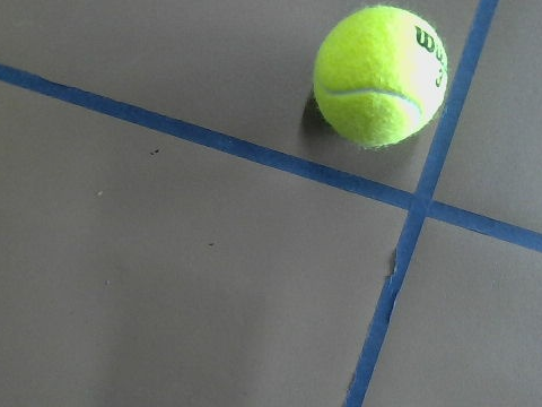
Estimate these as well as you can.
> please estimate depth for the spot at pixel (167, 349)
about 12.3 in
> distance camera the spot at pixel (0, 112)
about 12.7 in
> Camera-to-spot at pixel (509, 192) range?
about 12.0 in
> Find the distance between the spot at pixel (230, 317) and the camera.
about 12.3 in
> I want to know how far the spot at pixel (309, 20) is from the camera.
about 12.3 in
> How far is the spot at pixel (132, 100) from where the picture was taken?
about 12.5 in
> Range to the spot at pixel (440, 138)?
about 12.1 in
> how far apart the spot at pixel (440, 138) and the spot at pixel (167, 349)
about 8.1 in
